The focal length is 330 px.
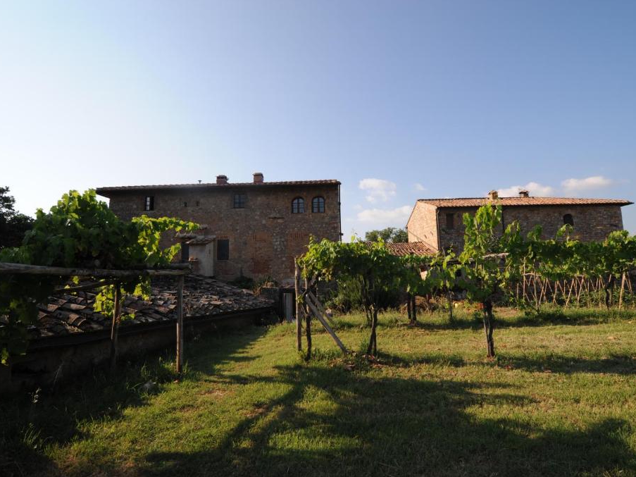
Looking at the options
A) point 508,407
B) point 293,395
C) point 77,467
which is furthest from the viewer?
point 293,395

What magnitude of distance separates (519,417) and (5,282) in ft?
21.9

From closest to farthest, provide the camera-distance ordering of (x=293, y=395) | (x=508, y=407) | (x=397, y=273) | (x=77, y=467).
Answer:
(x=77, y=467) → (x=508, y=407) → (x=293, y=395) → (x=397, y=273)

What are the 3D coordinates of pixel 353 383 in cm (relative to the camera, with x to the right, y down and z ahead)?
(62, 255, 584)

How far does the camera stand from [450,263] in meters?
10.9

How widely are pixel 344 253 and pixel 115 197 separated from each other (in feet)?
60.7

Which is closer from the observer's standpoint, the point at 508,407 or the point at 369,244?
the point at 508,407

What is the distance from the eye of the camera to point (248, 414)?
16.0ft

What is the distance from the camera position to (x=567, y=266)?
11.5 meters

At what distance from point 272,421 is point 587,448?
3678 millimetres

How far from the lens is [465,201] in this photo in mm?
23259

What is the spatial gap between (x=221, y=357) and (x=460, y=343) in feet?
20.1

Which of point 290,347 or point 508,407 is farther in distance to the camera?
point 290,347

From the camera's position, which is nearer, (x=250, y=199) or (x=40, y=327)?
(x=40, y=327)

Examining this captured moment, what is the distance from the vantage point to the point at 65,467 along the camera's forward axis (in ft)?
12.2

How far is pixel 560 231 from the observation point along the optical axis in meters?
7.23

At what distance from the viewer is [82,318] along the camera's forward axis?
6724 mm

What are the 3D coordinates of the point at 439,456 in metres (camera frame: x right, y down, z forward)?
(1.30, 2.34, 3.53)

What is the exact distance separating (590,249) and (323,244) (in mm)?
6796

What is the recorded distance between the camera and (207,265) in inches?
764

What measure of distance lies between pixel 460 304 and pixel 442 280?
8.41 meters

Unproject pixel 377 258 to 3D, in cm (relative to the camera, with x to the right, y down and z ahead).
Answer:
(142, 47, 784)

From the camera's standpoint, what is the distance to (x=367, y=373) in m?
6.43
